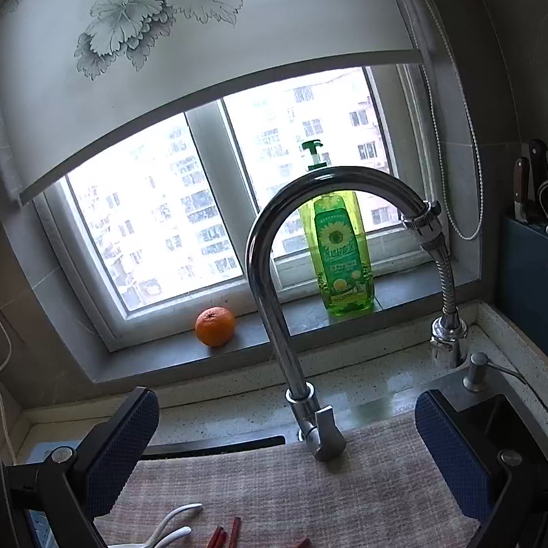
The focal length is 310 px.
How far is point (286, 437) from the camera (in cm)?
42.6
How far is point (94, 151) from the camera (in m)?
0.390
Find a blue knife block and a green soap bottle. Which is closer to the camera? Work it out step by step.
Blue knife block: pixel (536, 296), depth ≈ 35.9 cm
Green soap bottle: pixel (329, 217), depth ≈ 42.8 cm
Comparison: 35.9 < 42.8
Closer: blue knife block
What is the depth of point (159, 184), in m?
0.506
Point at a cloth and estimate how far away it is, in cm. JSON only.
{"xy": [384, 524], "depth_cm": 24.2}
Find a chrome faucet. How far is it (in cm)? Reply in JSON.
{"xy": [321, 434], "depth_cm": 30.8}
